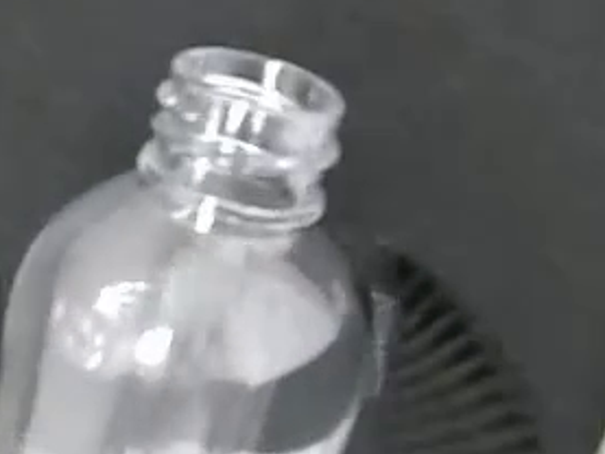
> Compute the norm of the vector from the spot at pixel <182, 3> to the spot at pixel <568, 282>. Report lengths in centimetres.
8.0 centimetres.
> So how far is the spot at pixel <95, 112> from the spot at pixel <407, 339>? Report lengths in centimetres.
5.4 centimetres.
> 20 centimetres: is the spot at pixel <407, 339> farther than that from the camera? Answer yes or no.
No.
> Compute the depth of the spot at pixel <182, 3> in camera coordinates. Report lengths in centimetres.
13.4 centimetres.
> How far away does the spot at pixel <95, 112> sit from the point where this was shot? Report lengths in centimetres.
13.7 centimetres.
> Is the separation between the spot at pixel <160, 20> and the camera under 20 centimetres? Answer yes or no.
Yes.
